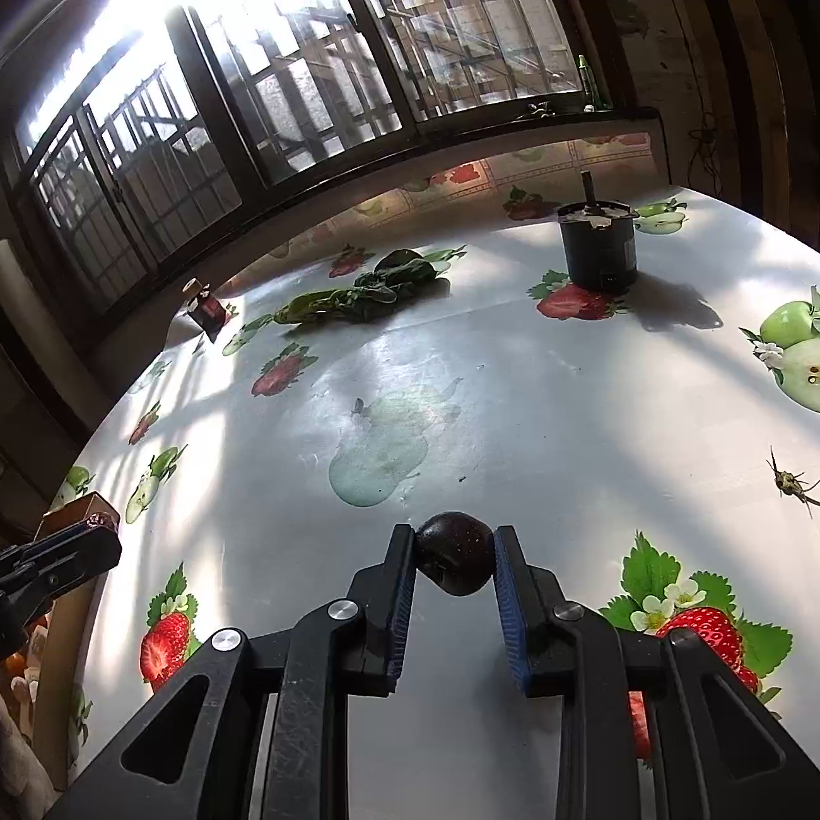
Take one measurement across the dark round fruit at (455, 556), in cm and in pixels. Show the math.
Physical size ~ 2.7 cm
Opposite edges: (455, 511), (455, 596)
Apparent size = 596 - 511 = 85 px
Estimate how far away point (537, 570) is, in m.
0.097
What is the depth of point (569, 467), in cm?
17.0
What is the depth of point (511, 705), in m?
0.108
